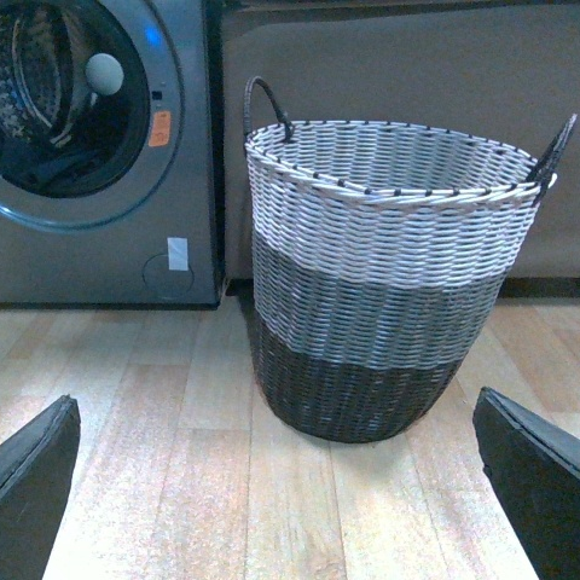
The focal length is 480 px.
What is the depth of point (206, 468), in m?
0.747
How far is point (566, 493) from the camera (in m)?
0.077
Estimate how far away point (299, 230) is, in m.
0.638
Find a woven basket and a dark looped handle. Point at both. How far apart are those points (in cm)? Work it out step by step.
Woven basket: pixel (392, 226), depth ~ 57.0 cm
Dark looped handle: pixel (543, 172), depth ~ 59.1 cm
Offset in the image plane ~ 20.8 cm
Depth offset = 59.1 - 57.0 = 2.1 cm
Distance = sqrt(offset in the image plane**2 + depth offset**2) = sqrt(20.8**2 + 2.1**2) = 20.9 cm
